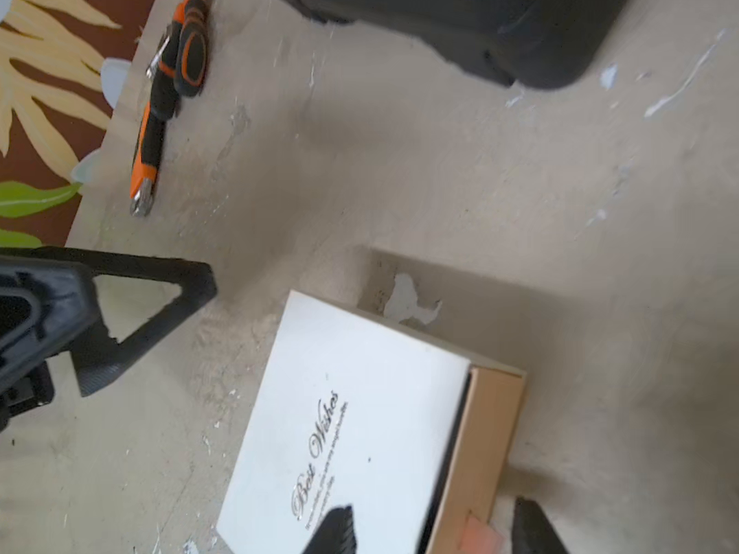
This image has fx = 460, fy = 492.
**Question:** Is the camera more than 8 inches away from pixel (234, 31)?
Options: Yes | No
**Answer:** Yes

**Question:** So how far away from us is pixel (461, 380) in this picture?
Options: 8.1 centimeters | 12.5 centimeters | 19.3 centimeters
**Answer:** 12.5 centimeters

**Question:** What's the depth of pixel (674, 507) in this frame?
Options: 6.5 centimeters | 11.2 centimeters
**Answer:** 11.2 centimeters

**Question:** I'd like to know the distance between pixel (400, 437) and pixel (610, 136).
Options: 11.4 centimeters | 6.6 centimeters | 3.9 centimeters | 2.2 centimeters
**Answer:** 11.4 centimeters

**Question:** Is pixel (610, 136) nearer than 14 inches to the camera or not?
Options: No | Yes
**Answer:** Yes

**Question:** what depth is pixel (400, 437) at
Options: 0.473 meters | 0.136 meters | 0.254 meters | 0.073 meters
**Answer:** 0.136 meters

